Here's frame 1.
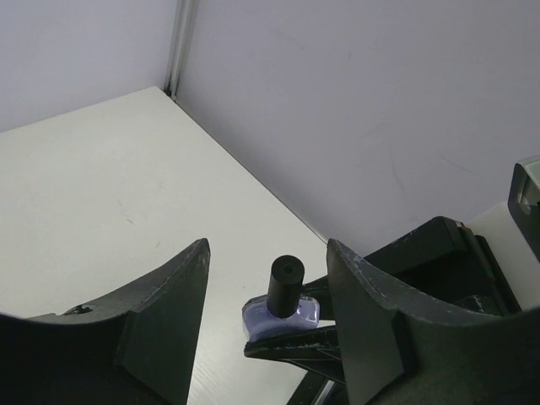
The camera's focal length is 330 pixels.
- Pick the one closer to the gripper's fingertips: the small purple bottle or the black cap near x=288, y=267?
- the black cap
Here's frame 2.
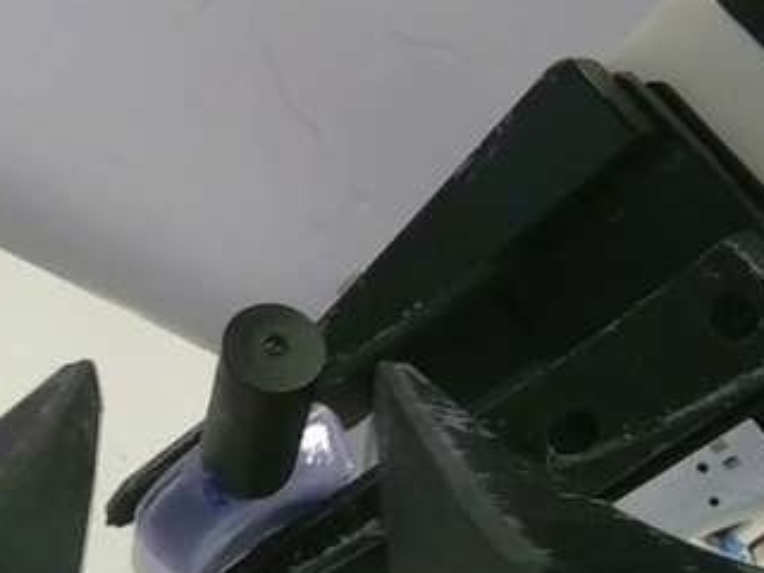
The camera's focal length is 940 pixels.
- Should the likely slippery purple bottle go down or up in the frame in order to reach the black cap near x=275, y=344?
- up
